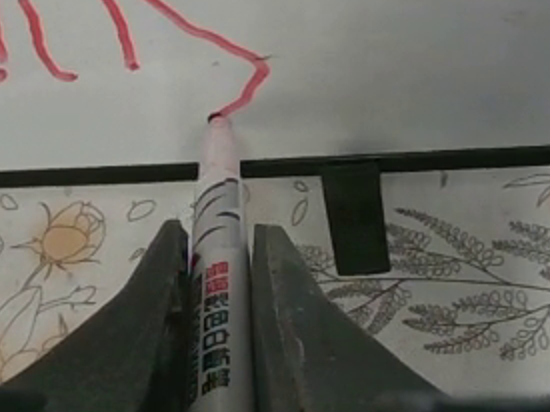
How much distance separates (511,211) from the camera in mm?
223

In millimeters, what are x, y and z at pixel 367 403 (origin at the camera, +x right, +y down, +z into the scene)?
(8, 17, 76)

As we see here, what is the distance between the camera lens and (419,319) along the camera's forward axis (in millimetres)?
222

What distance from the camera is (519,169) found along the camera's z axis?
224 mm

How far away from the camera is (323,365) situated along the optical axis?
88mm

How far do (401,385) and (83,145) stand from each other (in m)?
0.139

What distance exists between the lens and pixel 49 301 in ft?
0.773

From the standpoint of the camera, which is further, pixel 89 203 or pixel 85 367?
pixel 89 203

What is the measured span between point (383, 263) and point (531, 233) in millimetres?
43

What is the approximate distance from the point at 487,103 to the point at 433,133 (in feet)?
0.046

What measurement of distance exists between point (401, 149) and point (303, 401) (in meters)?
0.130

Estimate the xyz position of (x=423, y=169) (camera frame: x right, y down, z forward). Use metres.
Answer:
(0.034, -0.009, 0.206)

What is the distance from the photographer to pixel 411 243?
225 mm

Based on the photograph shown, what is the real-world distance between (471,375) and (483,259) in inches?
1.13

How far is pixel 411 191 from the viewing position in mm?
227

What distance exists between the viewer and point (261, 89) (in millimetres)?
191

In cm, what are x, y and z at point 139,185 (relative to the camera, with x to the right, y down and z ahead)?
(-3.8, -0.6, 23.8)

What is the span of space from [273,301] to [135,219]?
0.134m

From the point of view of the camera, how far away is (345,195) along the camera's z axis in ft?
0.648
